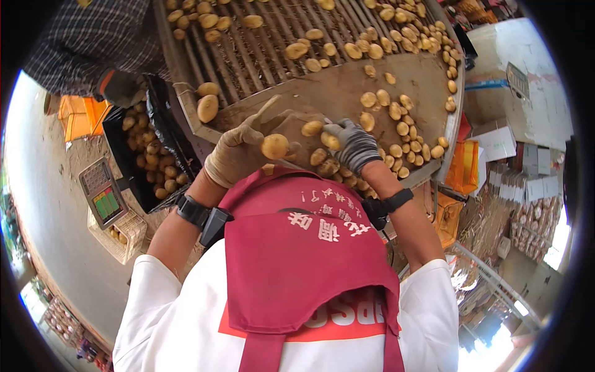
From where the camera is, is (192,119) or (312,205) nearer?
(312,205)

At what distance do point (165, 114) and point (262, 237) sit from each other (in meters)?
0.492

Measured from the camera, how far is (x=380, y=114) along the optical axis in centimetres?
46.1

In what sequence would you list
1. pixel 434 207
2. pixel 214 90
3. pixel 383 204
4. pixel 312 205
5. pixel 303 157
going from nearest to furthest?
pixel 312 205
pixel 383 204
pixel 214 90
pixel 303 157
pixel 434 207

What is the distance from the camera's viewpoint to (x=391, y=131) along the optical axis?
0.488 metres

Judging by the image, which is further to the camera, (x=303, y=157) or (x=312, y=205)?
(x=303, y=157)

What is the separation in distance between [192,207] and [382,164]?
35.2cm

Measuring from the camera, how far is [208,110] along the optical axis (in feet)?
1.119

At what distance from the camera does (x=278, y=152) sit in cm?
28.3

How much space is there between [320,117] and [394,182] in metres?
0.233

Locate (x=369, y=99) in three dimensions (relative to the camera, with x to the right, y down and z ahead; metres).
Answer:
(0.201, -0.212, 0.412)

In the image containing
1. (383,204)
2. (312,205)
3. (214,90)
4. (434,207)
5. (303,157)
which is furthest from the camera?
(434,207)

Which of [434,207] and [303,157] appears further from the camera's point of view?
[434,207]

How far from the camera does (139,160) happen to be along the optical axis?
0.557 m

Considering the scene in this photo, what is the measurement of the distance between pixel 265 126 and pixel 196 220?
195mm

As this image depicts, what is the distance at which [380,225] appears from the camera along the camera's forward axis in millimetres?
345

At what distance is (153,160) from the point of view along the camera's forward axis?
1.805 feet

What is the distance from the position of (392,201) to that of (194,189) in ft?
1.139

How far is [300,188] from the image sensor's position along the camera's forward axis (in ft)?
0.983

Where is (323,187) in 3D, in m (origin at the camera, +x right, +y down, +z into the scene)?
(0.056, 0.004, 0.306)

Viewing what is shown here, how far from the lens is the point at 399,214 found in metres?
0.301

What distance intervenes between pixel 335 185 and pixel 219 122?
11.42 inches

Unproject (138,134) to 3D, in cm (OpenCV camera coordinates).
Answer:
(-54.4, -18.0, 51.0)
